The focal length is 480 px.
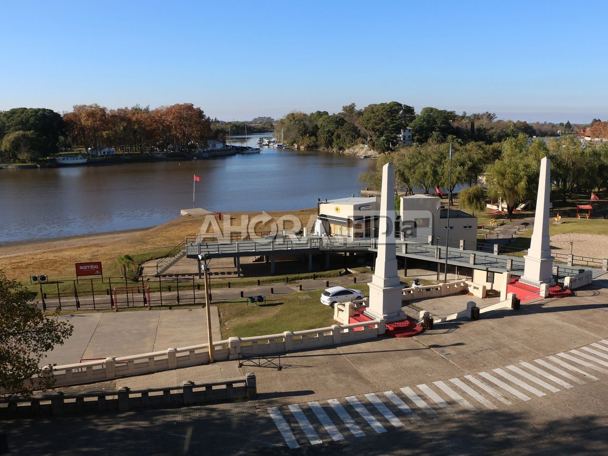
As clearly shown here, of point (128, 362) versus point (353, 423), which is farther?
point (128, 362)

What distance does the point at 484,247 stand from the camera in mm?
42746

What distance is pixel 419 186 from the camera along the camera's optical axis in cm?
7226

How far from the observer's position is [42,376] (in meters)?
14.9

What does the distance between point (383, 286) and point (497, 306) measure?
7381 mm

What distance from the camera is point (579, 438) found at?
13323 millimetres

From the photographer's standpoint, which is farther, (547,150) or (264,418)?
(547,150)

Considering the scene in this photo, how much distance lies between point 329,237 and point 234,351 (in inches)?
909

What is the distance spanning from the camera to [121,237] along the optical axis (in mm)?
61463

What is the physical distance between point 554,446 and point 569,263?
23198mm

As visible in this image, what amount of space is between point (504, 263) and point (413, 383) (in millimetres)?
19942

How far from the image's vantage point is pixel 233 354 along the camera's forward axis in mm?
19207

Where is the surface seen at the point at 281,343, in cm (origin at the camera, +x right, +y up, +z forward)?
(-92, -473, 1965)

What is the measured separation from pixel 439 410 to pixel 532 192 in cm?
5093

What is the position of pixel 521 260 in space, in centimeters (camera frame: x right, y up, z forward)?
(1533, -232, 3354)

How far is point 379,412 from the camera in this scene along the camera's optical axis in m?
14.8

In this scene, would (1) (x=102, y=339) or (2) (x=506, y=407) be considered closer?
(2) (x=506, y=407)

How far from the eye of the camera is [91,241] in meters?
60.4

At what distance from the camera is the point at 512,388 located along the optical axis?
53.3 ft

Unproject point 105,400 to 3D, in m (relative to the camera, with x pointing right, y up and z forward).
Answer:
(-6.29, -5.48, 15.33)

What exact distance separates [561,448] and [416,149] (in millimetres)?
64914

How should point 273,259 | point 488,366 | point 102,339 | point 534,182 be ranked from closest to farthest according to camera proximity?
1. point 488,366
2. point 102,339
3. point 273,259
4. point 534,182

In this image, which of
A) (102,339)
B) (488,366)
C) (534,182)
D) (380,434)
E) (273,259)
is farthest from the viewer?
(534,182)
